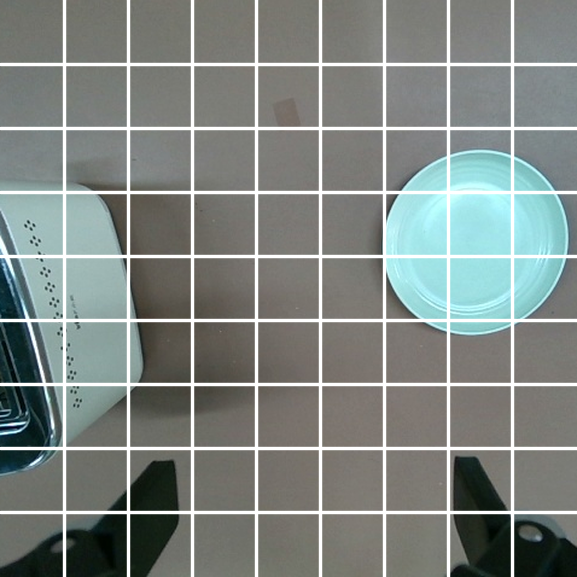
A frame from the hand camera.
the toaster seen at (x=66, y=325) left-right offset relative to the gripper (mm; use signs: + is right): -237
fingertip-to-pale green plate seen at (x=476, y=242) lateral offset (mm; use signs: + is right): 152
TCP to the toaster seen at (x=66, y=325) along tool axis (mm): 246
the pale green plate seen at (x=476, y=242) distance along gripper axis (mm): 365
